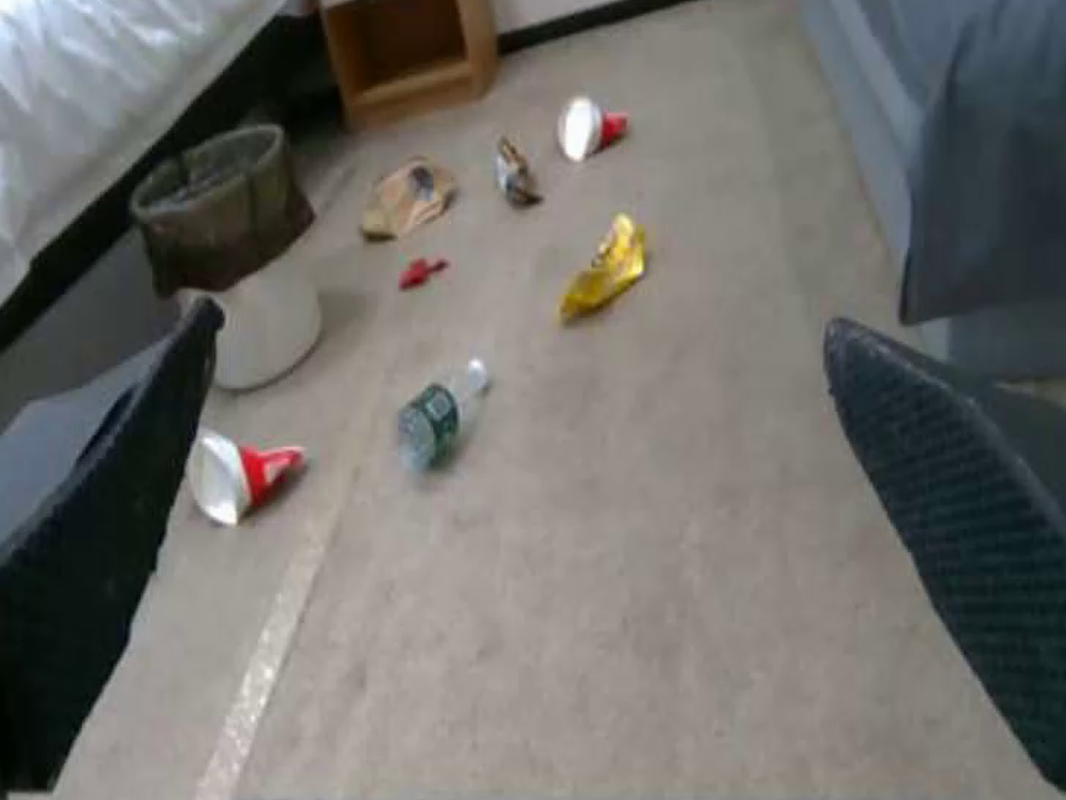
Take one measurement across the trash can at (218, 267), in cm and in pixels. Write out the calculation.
Physical size ≈ 22.0 cm
Edges: (157, 290), (297, 239)
Size in the image = √((297 − 157)² + (290 − 239)²) = 149 px
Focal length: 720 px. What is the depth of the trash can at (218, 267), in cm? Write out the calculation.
Distance from the camera = focal length × physical size / size in the image = 720 × 22.0 / 149 = 106.3 cm
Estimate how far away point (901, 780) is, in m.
0.491
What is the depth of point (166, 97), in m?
1.364
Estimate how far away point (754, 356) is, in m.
0.872
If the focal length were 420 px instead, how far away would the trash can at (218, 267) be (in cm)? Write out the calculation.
Distance from the camera = focal length × physical size / size in the image = 420 × 22.0 / 149 = 62.0 cm
